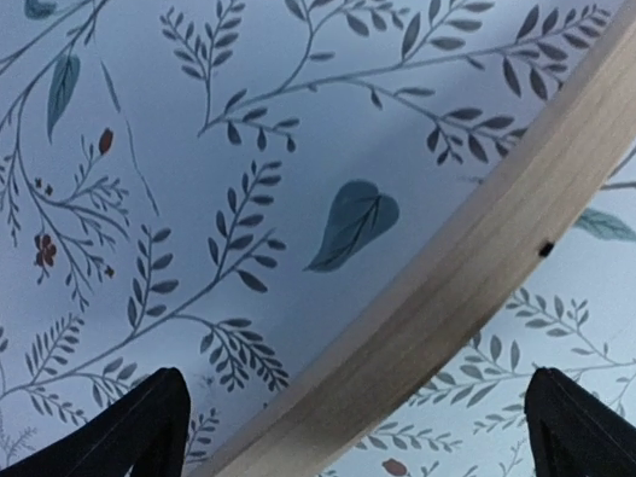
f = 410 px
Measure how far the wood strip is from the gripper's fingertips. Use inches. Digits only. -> 2
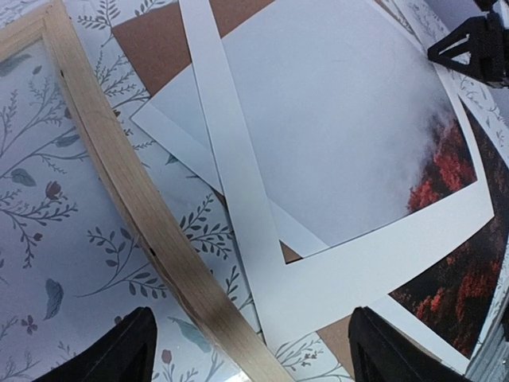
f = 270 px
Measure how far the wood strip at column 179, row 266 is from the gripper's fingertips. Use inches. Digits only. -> 2
